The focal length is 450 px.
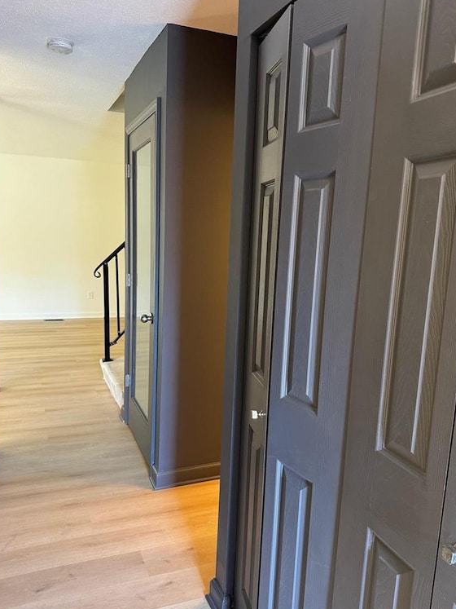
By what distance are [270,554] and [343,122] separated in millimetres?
1216

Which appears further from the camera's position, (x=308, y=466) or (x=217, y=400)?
(x=217, y=400)

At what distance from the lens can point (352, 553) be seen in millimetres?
1068

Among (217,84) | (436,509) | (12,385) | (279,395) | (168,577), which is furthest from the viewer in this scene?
(12,385)

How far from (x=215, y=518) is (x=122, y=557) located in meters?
0.52

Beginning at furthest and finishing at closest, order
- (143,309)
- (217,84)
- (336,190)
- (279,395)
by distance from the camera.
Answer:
1. (143,309)
2. (217,84)
3. (279,395)
4. (336,190)

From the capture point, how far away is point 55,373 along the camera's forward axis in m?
4.55

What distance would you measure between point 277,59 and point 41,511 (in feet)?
7.79

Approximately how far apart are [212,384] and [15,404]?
2.03 m

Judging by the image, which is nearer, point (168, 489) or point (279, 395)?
point (279, 395)

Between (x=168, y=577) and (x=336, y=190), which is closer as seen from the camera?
(x=336, y=190)

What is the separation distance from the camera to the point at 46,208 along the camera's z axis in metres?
6.80

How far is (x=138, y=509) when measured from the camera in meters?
2.44

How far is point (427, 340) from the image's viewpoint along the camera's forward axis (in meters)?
0.87

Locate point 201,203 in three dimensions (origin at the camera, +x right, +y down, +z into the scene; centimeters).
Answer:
(-14, -55, 248)

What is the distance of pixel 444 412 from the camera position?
0.82 m

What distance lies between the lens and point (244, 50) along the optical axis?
4.84 feet

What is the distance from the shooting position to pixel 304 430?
120 cm

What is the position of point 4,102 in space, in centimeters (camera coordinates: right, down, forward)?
(-183, -165, 376)

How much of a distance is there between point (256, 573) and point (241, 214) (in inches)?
46.0

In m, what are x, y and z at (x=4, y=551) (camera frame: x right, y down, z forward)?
(-1.03, 1.14, 2.07)

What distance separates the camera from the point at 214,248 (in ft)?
8.37

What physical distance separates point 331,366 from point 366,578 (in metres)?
0.49
